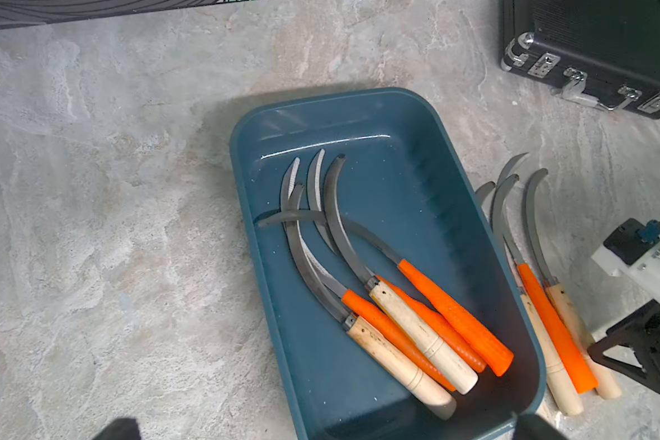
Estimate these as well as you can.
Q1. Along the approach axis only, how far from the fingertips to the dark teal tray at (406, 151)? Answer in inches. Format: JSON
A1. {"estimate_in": 16.0}

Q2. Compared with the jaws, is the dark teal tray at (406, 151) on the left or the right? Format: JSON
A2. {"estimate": "right"}

